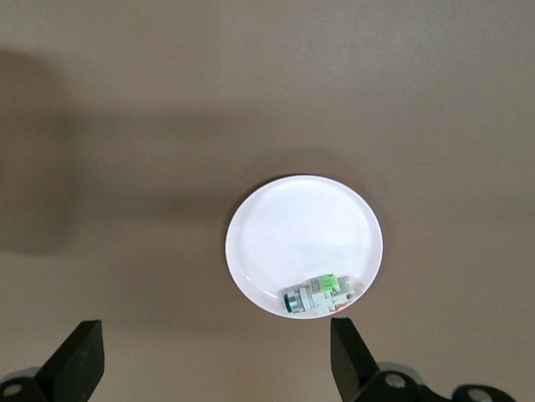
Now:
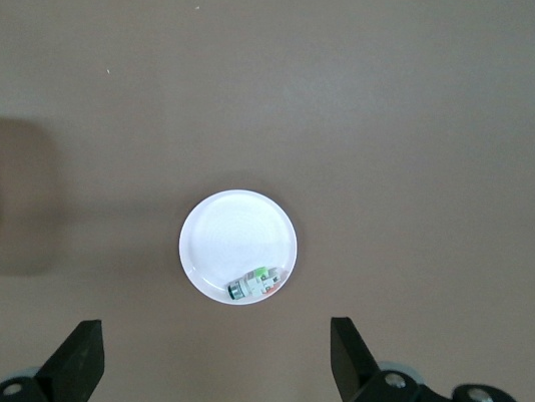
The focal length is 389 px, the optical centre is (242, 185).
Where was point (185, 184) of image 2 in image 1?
[240, 160]
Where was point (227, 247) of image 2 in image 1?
[288, 245]
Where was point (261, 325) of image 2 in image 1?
[318, 340]
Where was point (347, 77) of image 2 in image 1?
[491, 26]
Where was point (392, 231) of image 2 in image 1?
[508, 245]
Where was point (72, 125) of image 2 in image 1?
[90, 66]
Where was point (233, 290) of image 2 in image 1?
[292, 301]
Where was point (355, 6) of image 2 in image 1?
out of view
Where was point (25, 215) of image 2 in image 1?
[27, 181]
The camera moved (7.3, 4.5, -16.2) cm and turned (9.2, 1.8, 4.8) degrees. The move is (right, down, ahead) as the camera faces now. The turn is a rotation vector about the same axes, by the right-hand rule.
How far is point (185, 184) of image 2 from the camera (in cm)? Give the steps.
Same point in image 1: (240, 160)
Lens distortion: small
Corrected for the turn = (240, 160) rotated by (-9.2, -1.8, -4.8) degrees = (228, 223)
Shift in x = 228 - 185 = 43 px
Pixels from centre = 228 - 242 = -14 px
Depth = (focal length * move right - pixels from centre * move ahead) / shift = (389 * 7.3 - (-14) * (-16.2)) / 43 = (2839.7 - 226.8) / 43 = 2612.9 / 43 = 60.8 cm
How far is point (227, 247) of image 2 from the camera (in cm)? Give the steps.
Same point in image 1: (288, 245)
Lens distortion: small
Corrected for the turn = (288, 245) rotated by (-9.2, -1.8, -4.8) degrees = (285, 307)
Shift in y = 307 - 247 = 60 px
Pixels from centre = 307 - 185 = 122 px
Depth = (focal length * move down - pixels from centre * move ahead) / shift = (389 * 4.5 - 122 * (-16.2)) / 60 = (1750.5 - (-1976.4)) / 60 = 3726.9 / 60 = 62.1 cm
